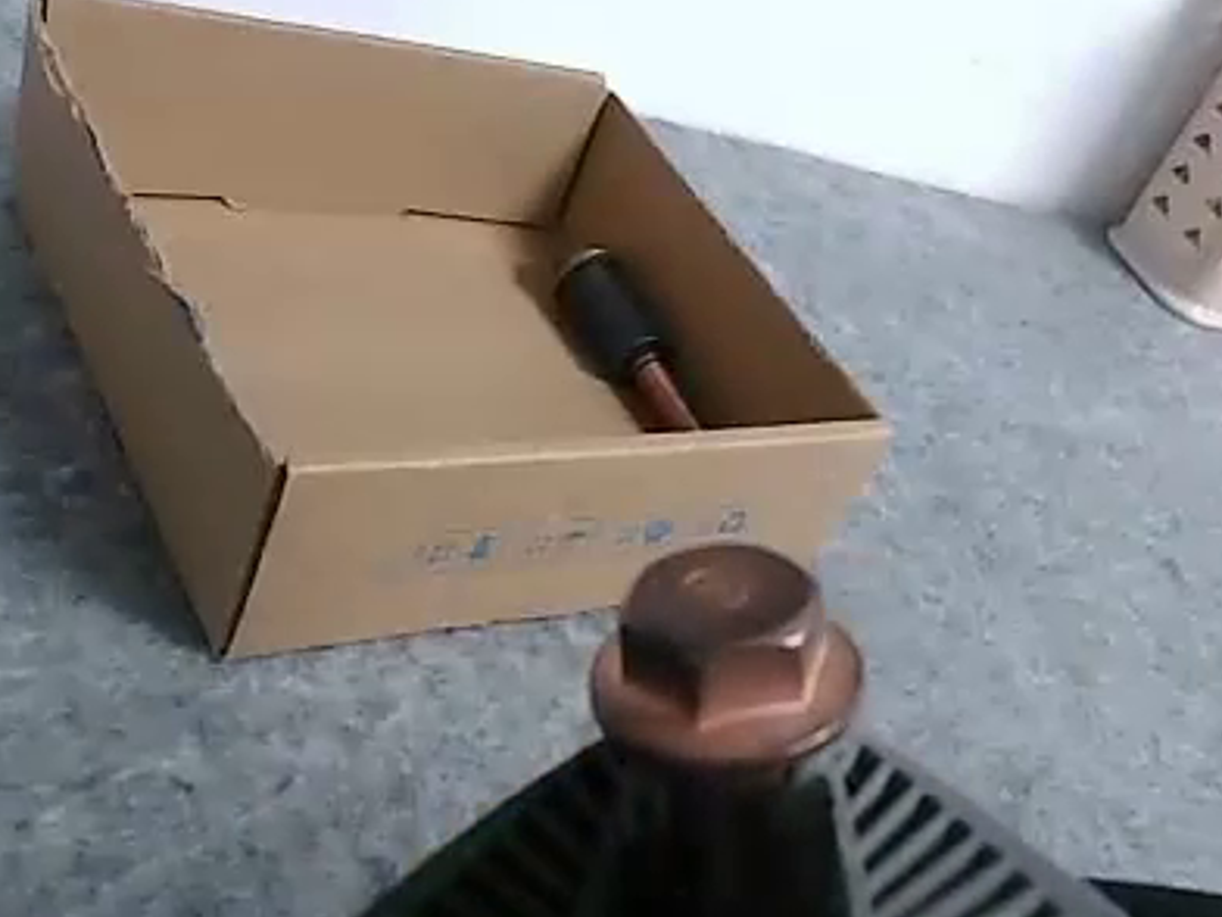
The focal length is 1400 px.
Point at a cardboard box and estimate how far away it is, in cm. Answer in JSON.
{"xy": [490, 528], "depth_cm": 27.3}
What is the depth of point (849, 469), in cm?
33.2
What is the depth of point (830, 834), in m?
0.11
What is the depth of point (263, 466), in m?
0.23
